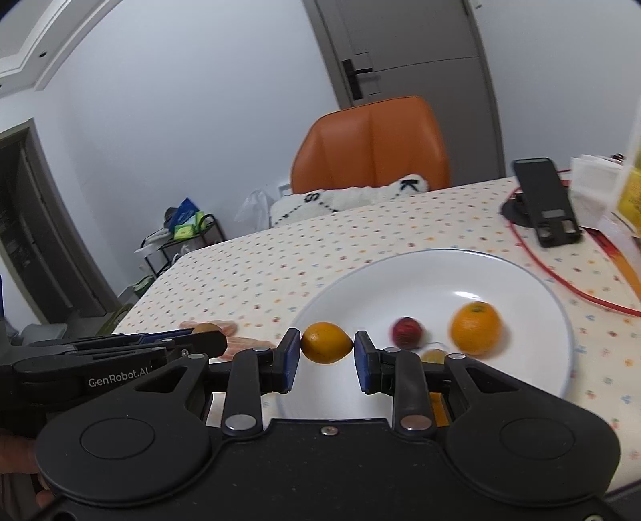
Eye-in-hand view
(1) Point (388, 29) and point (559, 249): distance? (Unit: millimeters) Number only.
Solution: 1546
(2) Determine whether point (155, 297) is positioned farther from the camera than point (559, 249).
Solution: yes
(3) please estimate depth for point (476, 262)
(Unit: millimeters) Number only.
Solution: 233
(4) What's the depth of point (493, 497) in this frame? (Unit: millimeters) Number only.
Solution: 32
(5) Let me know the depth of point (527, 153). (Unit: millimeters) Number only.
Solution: 1149
